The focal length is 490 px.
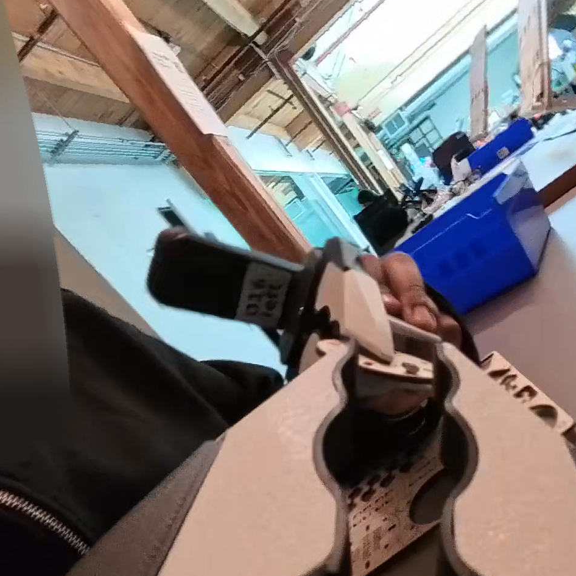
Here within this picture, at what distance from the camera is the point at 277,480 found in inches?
3.25

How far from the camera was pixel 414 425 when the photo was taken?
36.9 centimetres

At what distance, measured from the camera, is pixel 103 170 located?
5.149 meters

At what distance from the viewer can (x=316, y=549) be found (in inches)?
2.64

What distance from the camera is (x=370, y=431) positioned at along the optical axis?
0.383 metres

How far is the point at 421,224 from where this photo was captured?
1736mm

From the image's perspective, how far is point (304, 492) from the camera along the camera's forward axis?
7.9 centimetres

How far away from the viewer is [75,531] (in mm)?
272

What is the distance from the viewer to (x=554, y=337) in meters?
0.366
